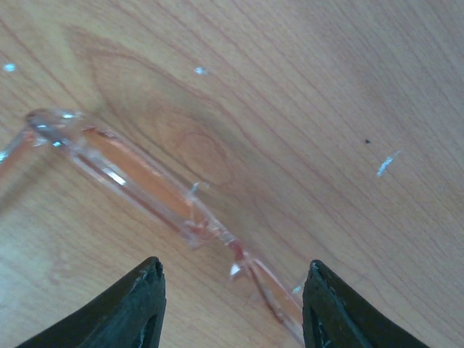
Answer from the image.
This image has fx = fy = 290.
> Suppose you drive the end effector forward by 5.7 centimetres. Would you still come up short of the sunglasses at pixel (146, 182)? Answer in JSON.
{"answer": false}
